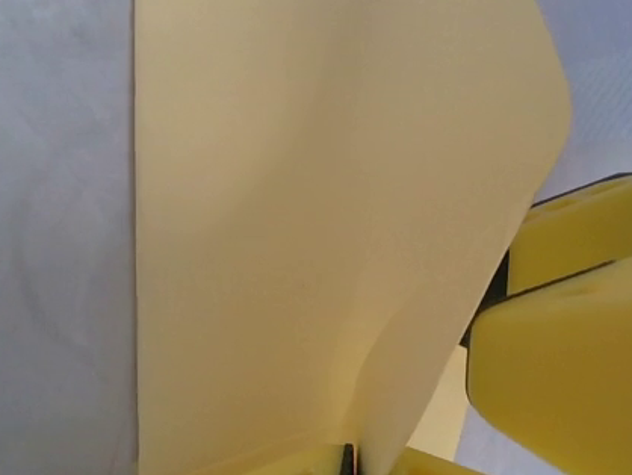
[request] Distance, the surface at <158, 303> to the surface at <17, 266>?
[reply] 0.020 meters
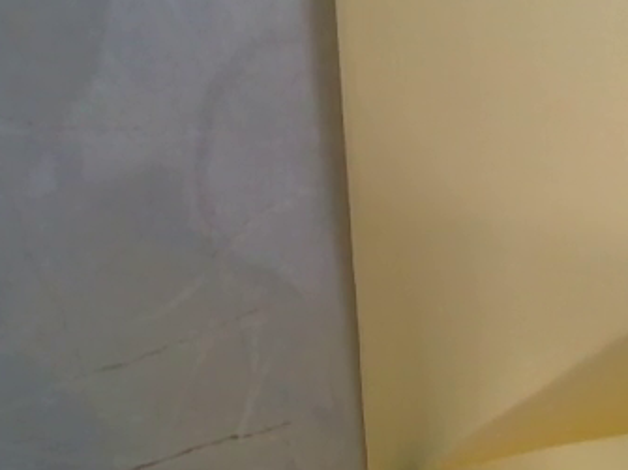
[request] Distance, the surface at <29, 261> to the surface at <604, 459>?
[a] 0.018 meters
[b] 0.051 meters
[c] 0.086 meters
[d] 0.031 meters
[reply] c
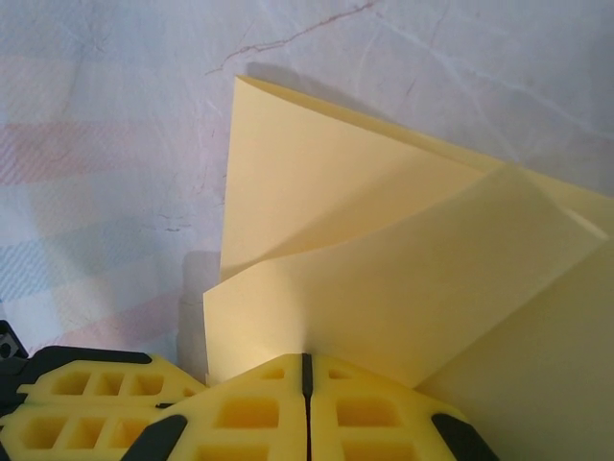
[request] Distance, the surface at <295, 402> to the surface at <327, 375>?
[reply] 0.013 meters
